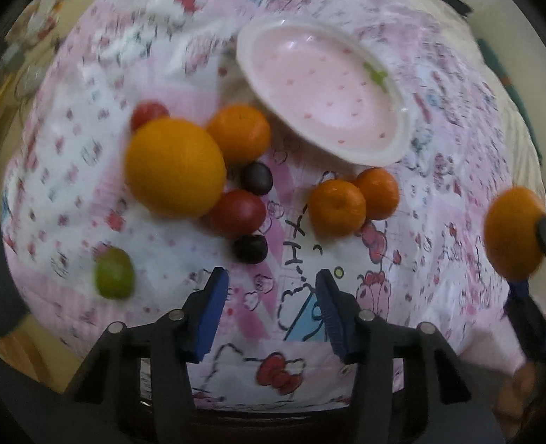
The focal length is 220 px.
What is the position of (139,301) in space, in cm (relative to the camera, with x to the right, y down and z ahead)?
(-8.7, 5.3, 11.6)

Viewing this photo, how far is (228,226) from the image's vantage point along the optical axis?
0.431 ft

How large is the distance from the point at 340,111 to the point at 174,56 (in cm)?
16.5

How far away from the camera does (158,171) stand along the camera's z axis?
0.092 meters

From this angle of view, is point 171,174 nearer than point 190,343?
No

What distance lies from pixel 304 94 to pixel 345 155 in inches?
3.10

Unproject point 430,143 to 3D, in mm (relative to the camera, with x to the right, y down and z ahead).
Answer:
(210, -104, 219)

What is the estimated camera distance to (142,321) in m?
0.114

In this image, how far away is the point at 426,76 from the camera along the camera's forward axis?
248 mm

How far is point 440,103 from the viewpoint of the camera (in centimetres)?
24.5

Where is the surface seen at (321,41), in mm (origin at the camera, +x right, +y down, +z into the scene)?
(59, -214, 186)

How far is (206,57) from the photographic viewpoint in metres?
0.138

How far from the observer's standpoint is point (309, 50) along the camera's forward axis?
18.5 centimetres

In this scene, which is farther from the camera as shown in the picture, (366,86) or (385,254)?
(366,86)

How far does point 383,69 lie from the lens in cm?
19.6

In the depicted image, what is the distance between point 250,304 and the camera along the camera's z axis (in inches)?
5.49

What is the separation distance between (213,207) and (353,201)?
0.307 ft

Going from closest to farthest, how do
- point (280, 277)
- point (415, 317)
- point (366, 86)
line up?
point (280, 277) → point (415, 317) → point (366, 86)

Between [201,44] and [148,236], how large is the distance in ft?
0.554

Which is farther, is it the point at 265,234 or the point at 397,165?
the point at 397,165

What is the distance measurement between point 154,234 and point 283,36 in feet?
0.745

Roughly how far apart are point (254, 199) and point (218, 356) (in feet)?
0.366

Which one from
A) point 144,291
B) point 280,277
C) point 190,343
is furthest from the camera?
point 280,277
